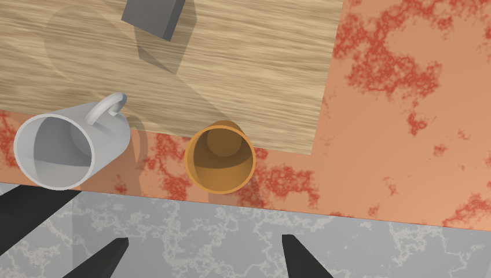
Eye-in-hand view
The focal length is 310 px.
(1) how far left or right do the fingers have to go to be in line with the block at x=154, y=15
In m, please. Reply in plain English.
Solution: Lining my fingers up with the block at x=154, y=15 takes a sideways move of 0.079 m to the left.
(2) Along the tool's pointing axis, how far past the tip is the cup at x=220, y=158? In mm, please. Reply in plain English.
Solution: Ignoring sideways offset, the cup at x=220, y=158 is ahead of the fingertips along the tool axis by 252 mm.
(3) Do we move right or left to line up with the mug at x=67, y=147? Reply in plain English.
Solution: To grasp the mug at x=67, y=147, the jaws have to slide left.
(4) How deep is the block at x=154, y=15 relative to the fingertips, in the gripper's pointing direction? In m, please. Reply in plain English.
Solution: Counting only the direction the gripper points, the block at x=154, y=15 is ahead of the jaw tips by 0.227 m.
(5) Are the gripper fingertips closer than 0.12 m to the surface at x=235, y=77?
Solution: nope
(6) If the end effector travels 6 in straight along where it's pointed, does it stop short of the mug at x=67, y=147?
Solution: yep
